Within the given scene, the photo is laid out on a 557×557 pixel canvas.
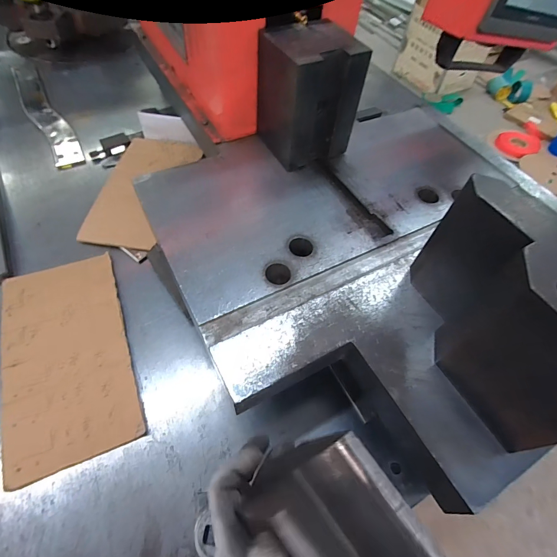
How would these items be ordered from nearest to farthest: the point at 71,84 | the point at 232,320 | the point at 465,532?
1. the point at 232,320
2. the point at 71,84
3. the point at 465,532

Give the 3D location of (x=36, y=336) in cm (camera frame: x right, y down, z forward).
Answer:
(-37.0, 8.8, 51.8)

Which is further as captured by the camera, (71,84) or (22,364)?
(71,84)

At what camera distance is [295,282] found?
17.18 inches

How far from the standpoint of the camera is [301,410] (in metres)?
0.49

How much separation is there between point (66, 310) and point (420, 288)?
21.16 inches

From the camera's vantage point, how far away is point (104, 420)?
1.508ft

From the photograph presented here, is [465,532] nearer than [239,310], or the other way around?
[239,310]

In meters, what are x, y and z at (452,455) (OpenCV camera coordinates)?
(0.172, 0.175, 0.335)

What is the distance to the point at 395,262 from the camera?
18.44 inches

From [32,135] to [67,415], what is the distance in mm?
690

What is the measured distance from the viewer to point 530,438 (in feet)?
1.01

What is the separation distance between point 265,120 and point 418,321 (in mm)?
401

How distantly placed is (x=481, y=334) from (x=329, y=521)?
210mm

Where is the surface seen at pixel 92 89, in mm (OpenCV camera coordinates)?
(-521, -529, 951)

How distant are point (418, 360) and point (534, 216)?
0.607 ft

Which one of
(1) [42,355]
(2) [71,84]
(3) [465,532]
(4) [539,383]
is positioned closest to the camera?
(4) [539,383]

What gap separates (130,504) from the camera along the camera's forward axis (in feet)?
1.36

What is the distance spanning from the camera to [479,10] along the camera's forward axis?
0.47m

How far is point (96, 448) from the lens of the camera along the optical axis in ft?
1.45

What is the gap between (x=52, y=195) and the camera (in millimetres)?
712

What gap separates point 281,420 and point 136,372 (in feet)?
0.73
